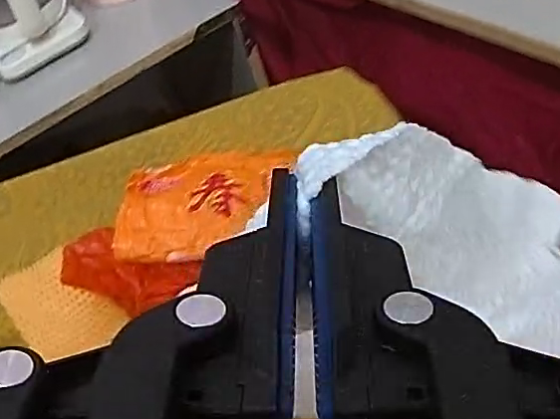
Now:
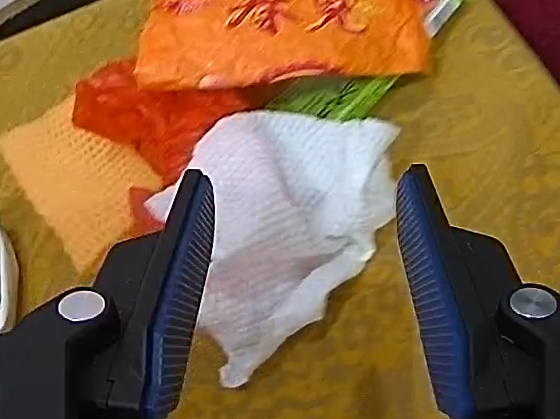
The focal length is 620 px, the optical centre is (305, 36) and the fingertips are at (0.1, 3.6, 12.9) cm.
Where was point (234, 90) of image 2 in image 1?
[195, 262]
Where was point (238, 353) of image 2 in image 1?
out of view
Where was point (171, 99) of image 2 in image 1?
[144, 268]
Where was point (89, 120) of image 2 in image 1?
[75, 278]
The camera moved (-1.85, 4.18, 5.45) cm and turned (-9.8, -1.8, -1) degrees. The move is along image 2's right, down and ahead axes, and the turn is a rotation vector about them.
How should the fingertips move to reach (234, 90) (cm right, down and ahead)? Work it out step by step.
In image 1: (195, 262)
Lens distortion: too large to triangulate
Estimated depth ≈ 28.6 cm
Right of the camera = (x − centre x) × depth ÷ focal length = (234 − 305) × 28.6 ÷ 620 = -3.3 cm
Down from the camera = (y − centre y) × depth ÷ focal length = (90 − 36) × 28.6 ÷ 620 = 2.5 cm
From the fingertips = (right, down, depth) − fingertips = (-3.3, 2.5, 28.6) − (0.1, 3.6, 12.9) = (-3.4, -1.1, 15.7) cm
Would the fingertips close on that exact spot? no
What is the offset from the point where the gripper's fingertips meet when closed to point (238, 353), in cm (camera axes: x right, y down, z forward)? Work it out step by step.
In image 1: out of view, so can't triangulate
Estimated depth ≈ 22.9 cm
Right of the camera ≈ -2.7 cm
Down from the camera ≈ 13.0 cm
From the fingertips = (right, down, depth) − fingertips = (-2.7, 13.0, 22.9) − (0.1, 3.6, 12.9) = (-2.8, 9.4, 10.0) cm
Would the fingertips close on that exact spot? no
